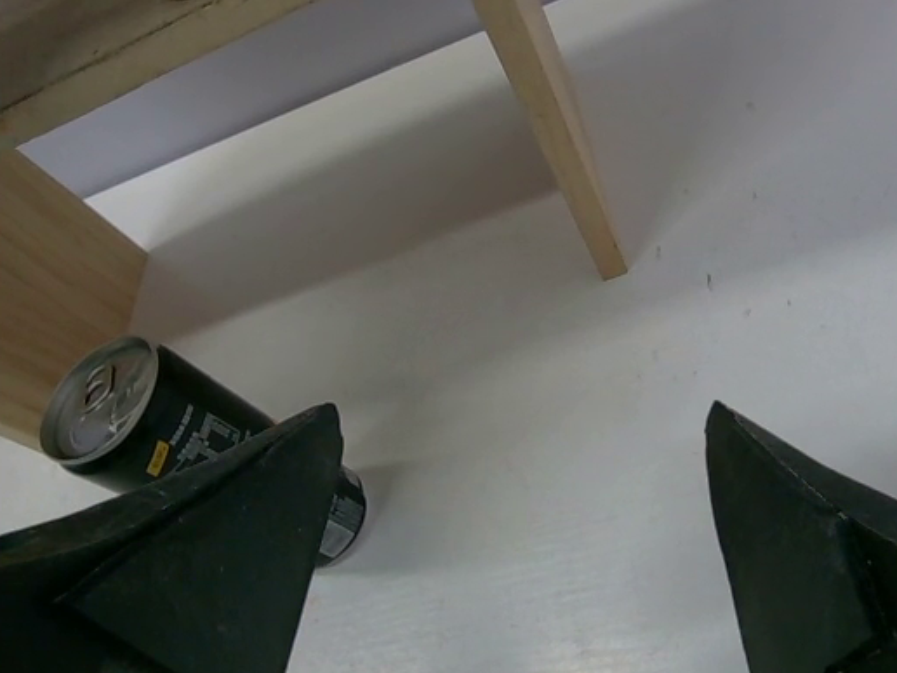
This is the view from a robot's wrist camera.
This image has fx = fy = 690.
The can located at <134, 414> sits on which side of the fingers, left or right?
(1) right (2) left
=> (2)
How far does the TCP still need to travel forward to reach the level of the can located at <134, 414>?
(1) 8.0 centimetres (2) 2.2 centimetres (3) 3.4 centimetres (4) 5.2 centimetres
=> (4)
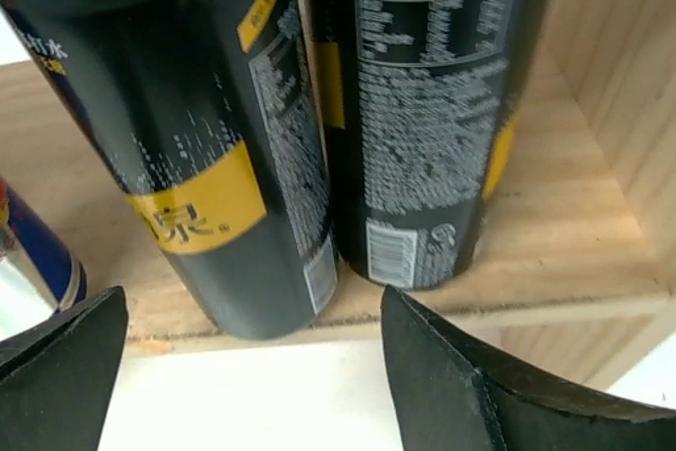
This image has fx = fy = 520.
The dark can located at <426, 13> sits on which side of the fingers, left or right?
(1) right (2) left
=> (1)
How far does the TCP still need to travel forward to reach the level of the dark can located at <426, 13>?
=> 1.7 centimetres
